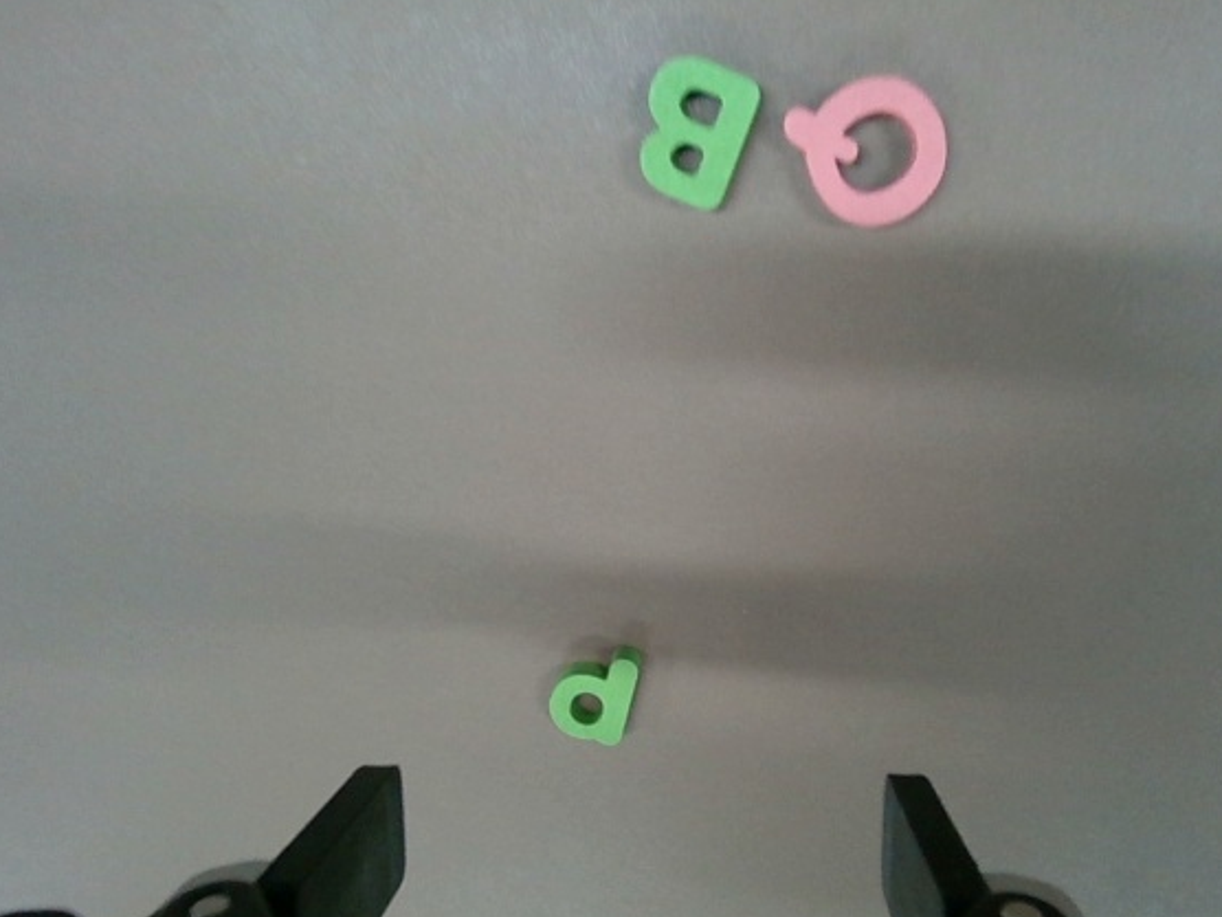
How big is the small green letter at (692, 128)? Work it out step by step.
True span ≈ 3.1 cm
Edge pixels: (668, 195), (715, 65)
Apparent span = √((715 − 668)² + (195 − 65)²) = 138 px
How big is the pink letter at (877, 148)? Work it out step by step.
True span ≈ 3.2 cm
Edge pixels: (812, 181), (940, 117)
Apparent span = √((940 − 812)² + (181 − 117)²) = 143 px
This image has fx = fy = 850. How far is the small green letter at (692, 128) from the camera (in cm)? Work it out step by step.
Distance = focal length × true span ÷ apparent span = 850 × 3.1 ÷ 138 = 19.1 cm
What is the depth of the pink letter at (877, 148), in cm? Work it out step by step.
Distance = focal length × true span ÷ apparent span = 850 × 3.2 ÷ 143 = 19.0 cm
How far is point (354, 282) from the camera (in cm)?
22.7
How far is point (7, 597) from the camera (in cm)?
27.2
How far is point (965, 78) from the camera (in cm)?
19.9
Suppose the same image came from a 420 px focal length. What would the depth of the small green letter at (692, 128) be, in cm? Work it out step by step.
Distance = focal length × true span ÷ apparent span = 420 × 3.1 ÷ 138 = 9.4 cm
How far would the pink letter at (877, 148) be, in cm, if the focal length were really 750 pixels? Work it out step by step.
Distance = focal length × true span ÷ apparent span = 750 × 3.2 ÷ 143 = 16.8 cm
